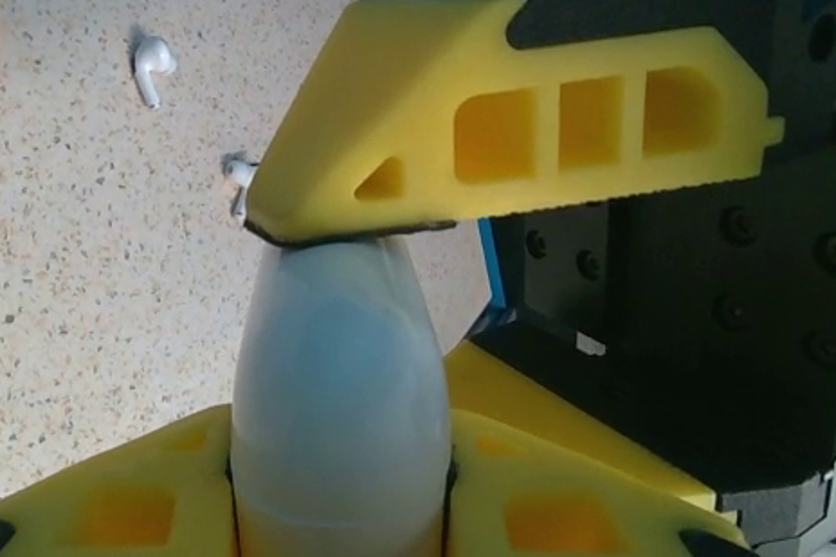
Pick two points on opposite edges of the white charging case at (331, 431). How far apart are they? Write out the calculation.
Physical span ≈ 2.0 cm
Edge pixels: (233, 431), (451, 431)
Apparent span = 451 − 233 = 218 px
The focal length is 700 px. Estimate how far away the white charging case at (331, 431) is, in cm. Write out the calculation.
Depth = focal length × physical span ÷ apparent span = 700 × 2.0 ÷ 218 = 6.4 cm
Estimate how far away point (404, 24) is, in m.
0.087
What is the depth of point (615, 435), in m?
0.118
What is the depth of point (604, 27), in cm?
8.0
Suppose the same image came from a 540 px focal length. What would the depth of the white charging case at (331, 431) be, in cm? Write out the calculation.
Depth = focal length × physical span ÷ apparent span = 540 × 2.0 ÷ 218 = 5.0 cm
